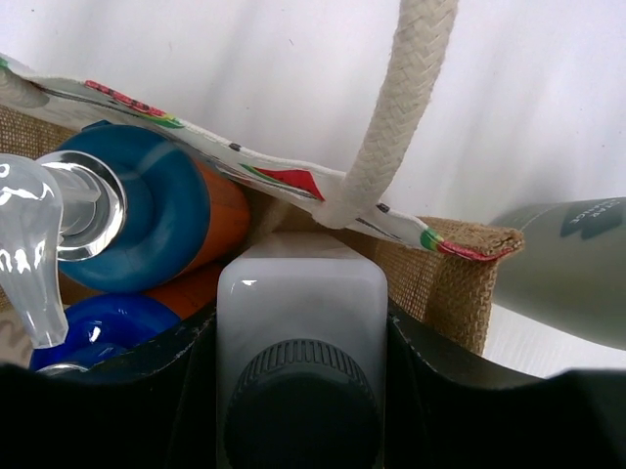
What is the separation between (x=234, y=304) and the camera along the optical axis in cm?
10.1

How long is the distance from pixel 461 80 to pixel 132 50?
222 millimetres

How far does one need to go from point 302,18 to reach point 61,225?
231 millimetres

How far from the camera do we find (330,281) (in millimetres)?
103

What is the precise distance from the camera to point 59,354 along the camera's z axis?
0.12m

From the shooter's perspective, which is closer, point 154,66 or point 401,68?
point 401,68

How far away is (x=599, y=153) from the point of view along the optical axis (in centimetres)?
27.0

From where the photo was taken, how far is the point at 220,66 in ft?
0.83

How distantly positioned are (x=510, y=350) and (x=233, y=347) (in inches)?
9.51

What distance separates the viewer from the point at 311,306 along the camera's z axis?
10.2cm

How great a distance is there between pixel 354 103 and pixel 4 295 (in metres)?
0.23

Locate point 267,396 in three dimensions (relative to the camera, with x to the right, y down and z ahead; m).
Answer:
(-0.010, 0.035, 0.085)

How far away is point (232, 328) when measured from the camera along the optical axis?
10.1cm

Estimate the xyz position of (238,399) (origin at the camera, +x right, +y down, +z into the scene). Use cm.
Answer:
(-1.7, 3.6, 8.5)

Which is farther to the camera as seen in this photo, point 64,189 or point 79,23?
point 79,23

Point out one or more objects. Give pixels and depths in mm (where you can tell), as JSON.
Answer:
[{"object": "cream rope handle", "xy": [391, 117]}, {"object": "grey-green bottle", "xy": [567, 273], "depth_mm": 181}]

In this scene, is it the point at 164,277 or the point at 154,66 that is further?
the point at 154,66

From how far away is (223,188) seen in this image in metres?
0.18
